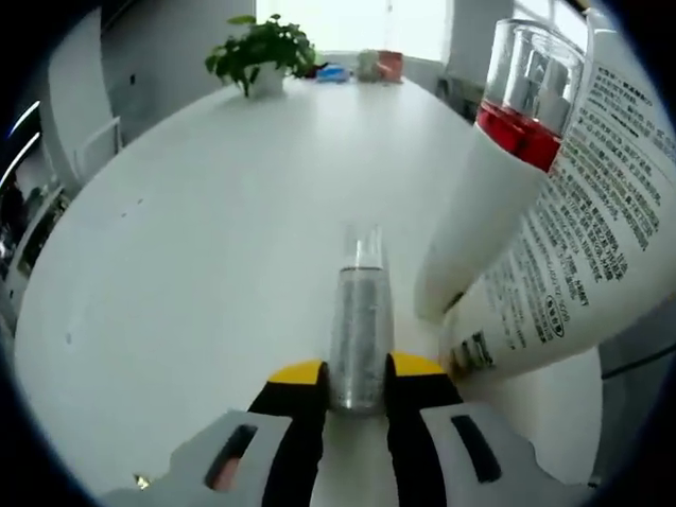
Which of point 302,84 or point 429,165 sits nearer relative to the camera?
point 429,165

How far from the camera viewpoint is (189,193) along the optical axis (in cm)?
23.8

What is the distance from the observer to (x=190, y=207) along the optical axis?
0.720 ft

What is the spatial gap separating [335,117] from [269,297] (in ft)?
1.300

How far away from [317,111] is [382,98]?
26.6 cm

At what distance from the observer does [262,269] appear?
168 mm

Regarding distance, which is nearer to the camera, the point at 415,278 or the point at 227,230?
the point at 415,278

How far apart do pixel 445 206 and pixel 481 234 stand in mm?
162

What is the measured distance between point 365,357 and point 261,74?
0.793 metres

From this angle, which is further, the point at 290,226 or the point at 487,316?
the point at 290,226

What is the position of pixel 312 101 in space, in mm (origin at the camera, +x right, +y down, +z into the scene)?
(-71, -409, 505)

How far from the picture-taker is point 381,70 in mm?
885

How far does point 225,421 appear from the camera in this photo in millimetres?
51

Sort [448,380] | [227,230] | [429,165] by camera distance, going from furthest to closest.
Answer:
[429,165], [227,230], [448,380]

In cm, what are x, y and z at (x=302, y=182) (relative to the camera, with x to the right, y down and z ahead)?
(-3.9, -7.8, 24.0)

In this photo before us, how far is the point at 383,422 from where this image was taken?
3.99 inches

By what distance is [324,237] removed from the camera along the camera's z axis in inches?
7.45

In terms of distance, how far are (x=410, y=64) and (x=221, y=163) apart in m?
2.119

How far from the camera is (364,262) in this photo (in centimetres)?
15.3

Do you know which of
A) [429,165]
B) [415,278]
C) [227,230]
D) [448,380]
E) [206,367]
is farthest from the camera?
[429,165]

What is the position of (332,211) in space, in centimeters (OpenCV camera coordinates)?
(-0.5, -3.9, 21.0)

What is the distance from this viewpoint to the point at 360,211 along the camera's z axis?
0.210 m

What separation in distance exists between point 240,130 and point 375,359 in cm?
45.2
